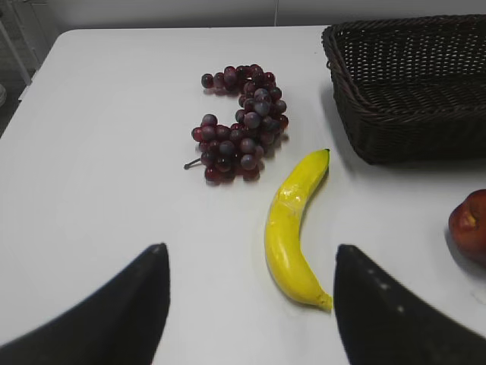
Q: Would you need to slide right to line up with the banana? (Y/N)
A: Y
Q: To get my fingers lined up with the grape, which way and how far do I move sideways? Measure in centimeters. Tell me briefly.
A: I'd say 0.8 cm to the left.
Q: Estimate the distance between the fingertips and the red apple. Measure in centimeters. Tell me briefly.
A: Around 31.0 cm, I'd say.
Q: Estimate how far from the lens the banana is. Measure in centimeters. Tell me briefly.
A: About 37.2 cm.
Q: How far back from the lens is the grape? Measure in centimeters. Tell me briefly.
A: Close to 47.9 cm.
